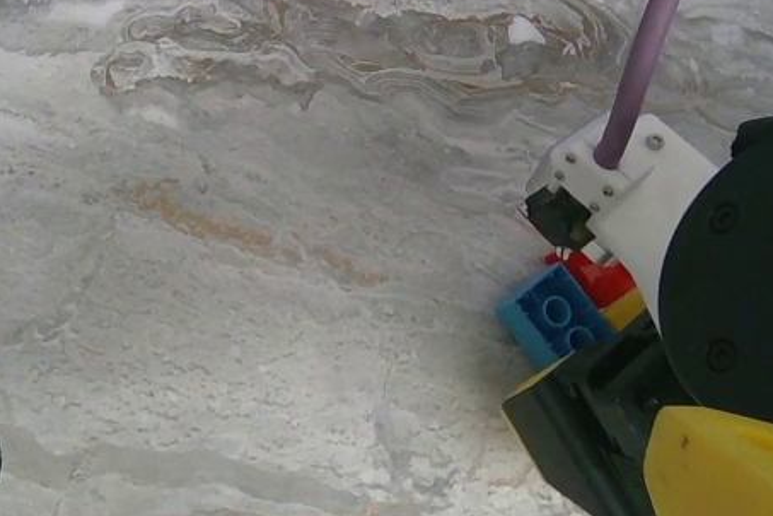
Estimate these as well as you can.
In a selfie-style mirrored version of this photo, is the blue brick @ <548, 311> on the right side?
no
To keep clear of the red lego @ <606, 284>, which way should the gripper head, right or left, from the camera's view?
left
